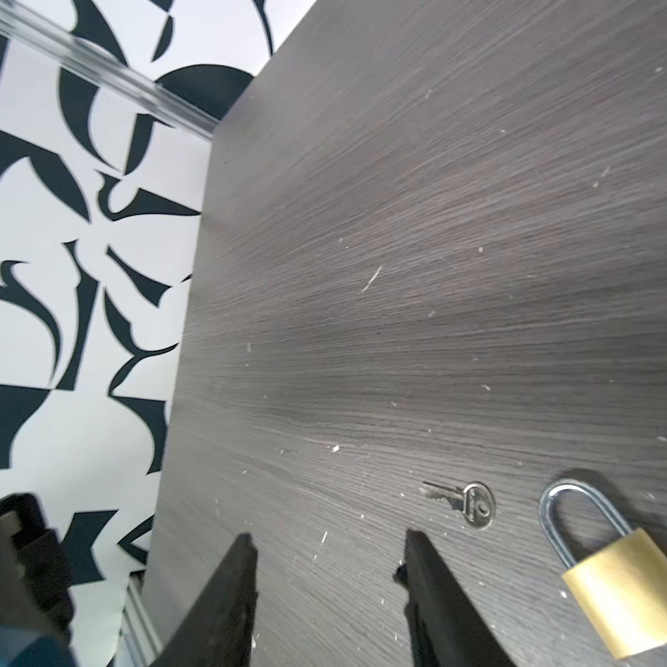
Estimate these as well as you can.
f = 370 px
Prompt: With a horizontal ruler's zero at the left edge of the photo, which has the smaller reading, the padlock or the key near [472, 501]?
Response: the key

Prompt: If each half of the frame held a separate inventory, which half's inventory, left or right, would be missing the padlock?
Response: left

Prompt: Suppose a sound pulse were emitted from the camera. Which would it hit later, the padlock or the key near [472, 501]?
Response: the key

Prompt: For which would a laser rangefinder at the camera measure a longer light flight time: the key near [472, 501] or the padlock?
Response: the key

